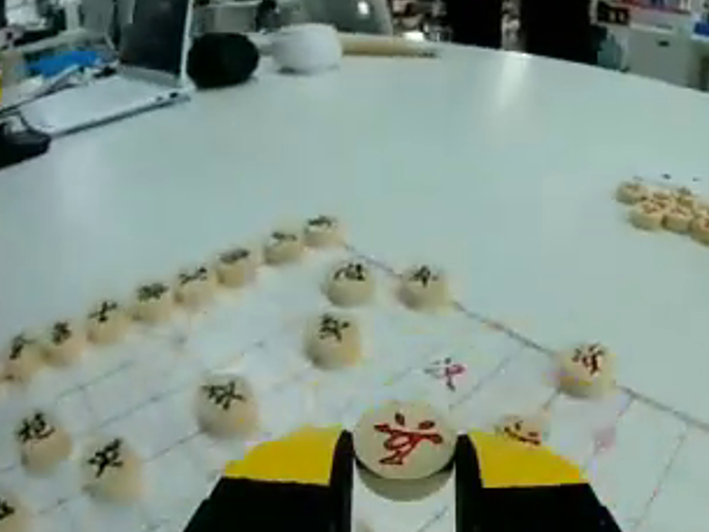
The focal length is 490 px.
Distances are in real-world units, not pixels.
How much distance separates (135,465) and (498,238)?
255 mm

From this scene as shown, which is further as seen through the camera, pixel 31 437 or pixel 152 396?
pixel 152 396

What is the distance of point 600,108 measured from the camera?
612mm

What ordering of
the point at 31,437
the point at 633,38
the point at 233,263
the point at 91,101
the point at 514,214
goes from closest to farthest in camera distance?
1. the point at 31,437
2. the point at 233,263
3. the point at 514,214
4. the point at 91,101
5. the point at 633,38

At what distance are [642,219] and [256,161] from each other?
344mm

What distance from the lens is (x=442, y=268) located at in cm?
29.3

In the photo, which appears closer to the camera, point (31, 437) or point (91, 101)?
point (31, 437)

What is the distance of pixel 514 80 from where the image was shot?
2.500ft

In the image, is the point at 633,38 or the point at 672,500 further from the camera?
the point at 633,38

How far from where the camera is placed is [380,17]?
146.2cm

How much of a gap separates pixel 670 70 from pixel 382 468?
3.22 m

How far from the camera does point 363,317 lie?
0.844 ft

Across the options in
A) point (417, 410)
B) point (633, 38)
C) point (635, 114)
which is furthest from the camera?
point (633, 38)

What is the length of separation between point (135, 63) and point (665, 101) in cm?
95.7

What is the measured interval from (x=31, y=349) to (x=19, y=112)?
75.2 centimetres

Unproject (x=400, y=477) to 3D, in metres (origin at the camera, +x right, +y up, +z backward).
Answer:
(0.010, -0.050, -0.109)

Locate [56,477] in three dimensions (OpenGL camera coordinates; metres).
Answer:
(-0.125, -0.092, -0.166)

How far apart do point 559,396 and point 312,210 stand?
228 mm

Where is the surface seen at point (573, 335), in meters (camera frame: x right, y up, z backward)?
(0.109, -0.038, -0.231)

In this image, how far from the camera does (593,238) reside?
31.0 cm

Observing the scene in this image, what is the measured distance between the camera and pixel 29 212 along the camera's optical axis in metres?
0.39

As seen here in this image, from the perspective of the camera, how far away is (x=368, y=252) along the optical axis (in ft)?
1.03

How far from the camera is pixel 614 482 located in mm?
156
